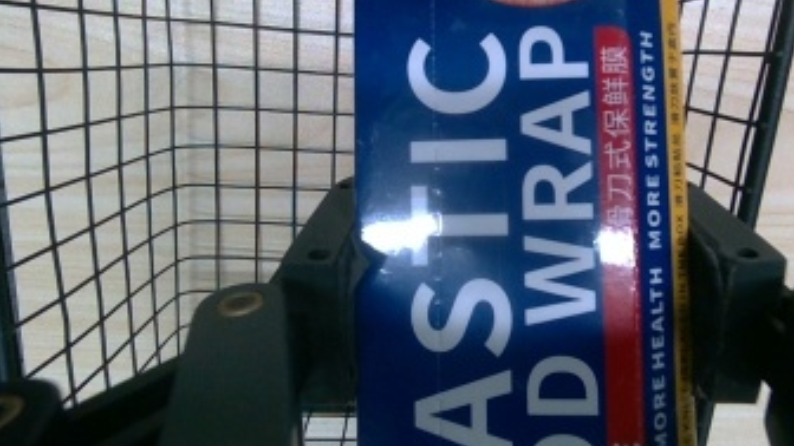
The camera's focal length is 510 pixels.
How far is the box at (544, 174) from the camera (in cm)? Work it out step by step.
Real span ~ 4.7 cm
Edges: (358, 177), (684, 173)
Apparent span = sqrt((684 - 358)**2 + (177 - 173)**2) = 326 px
Distance = focal length * real span / apparent span = 510 * 4.7 / 326 = 7.4 cm
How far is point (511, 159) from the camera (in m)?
0.07
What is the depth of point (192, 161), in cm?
16.9
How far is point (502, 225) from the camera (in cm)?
7.2
